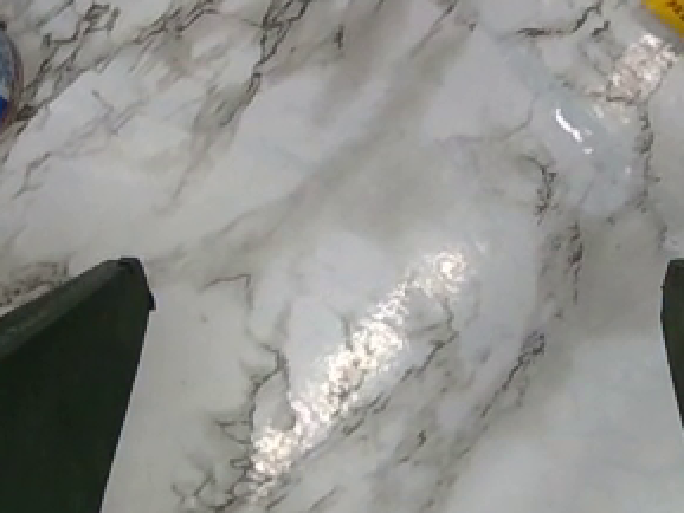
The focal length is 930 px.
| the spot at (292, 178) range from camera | 12.0 inches |
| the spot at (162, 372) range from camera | 12.3 inches |
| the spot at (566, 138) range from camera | 11.2 inches |
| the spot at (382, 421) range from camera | 11.6 inches |
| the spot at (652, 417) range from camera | 10.8 inches |
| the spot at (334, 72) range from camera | 11.9 inches |
